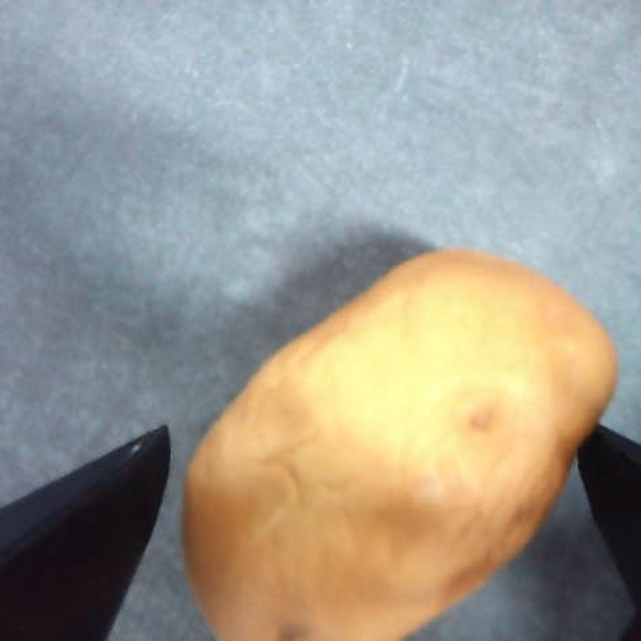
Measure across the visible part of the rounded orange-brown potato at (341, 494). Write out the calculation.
Actual span ≈ 9.3 cm
Opposite edges: (197, 599), (591, 315)
Span in the image = sqrt((591 - 197)^2 + (599 - 315)^2) = 486 px
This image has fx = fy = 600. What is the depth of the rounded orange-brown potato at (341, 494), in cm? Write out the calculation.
Depth = focal length * actual span / span in the image = 600 * 9.3 / 486 = 11.5 cm
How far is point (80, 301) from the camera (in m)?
0.163
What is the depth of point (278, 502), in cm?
10.3
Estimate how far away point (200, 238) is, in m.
0.165
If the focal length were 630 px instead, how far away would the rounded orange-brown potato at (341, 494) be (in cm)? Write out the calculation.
Depth = focal length * actual span / span in the image = 630 * 9.3 / 486 = 12.1 cm
